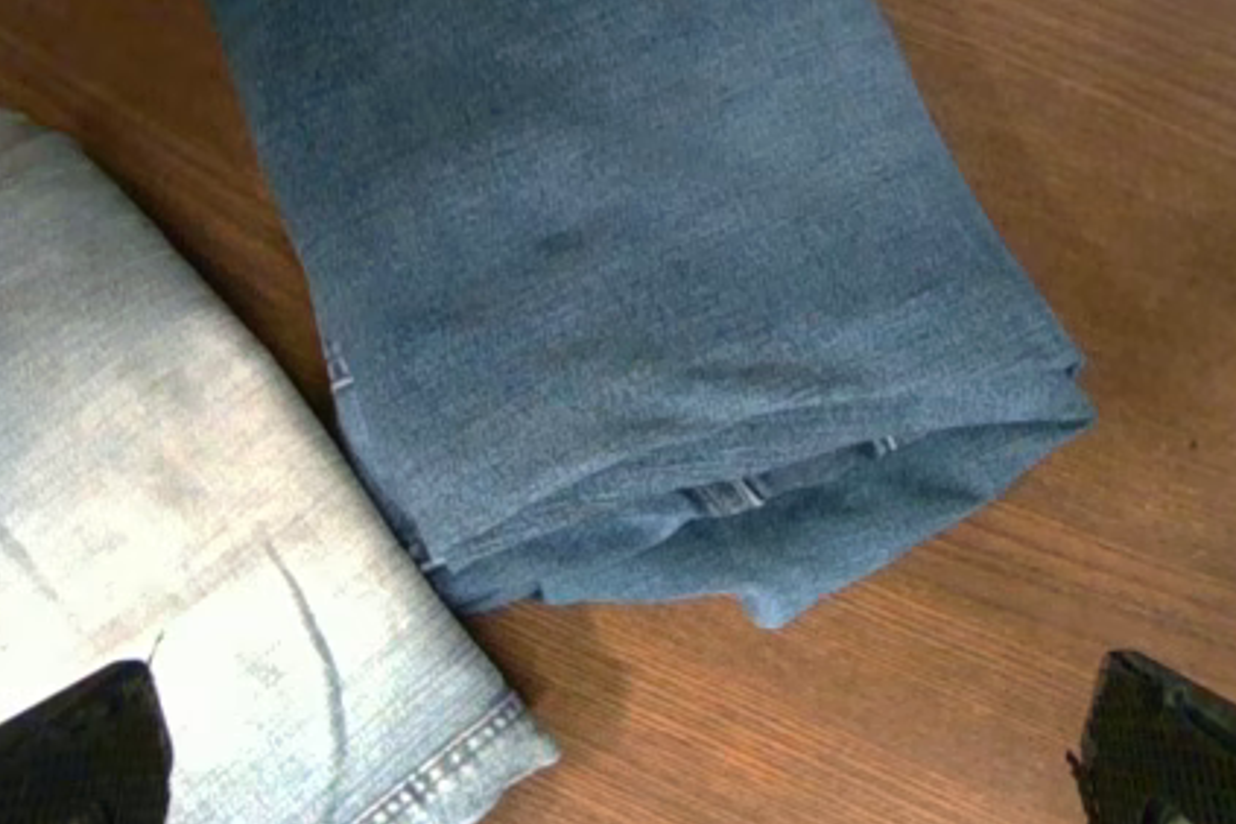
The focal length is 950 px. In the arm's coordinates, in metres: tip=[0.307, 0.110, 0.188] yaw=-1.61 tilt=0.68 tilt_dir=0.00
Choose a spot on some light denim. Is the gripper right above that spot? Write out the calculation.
Light denim: pixel (30, 492)
Spot straight below the gripper: (652, 630)
Error right in the picture ≈ -0.171 m
Error up in the picture ≈ 0.036 m
Picture right, in the arm's axes = (cos(yaw), sin(yaw)) = (cos(-1.61), sin(-1.61)) = (-0.039, -0.999)
Picture up, in the arm's axes = (-sin(yaw), cos(yaw)) = (0.999, -0.039)
Move = error right × picture right + error up × picture up = -0.171 × (-0.039, -0.999) + 0.036 × (0.999, -0.039) = (0.043, 0.169) m
Goal = tip + move = (0.307, 0.110) + (0.043, 0.169) = (0.350, 0.279) m
Length of the move = √(0.043² + 0.169²) = 0.174 m
Lined up (within 0.02 m)? 0.174 ≥ 0.02, so no
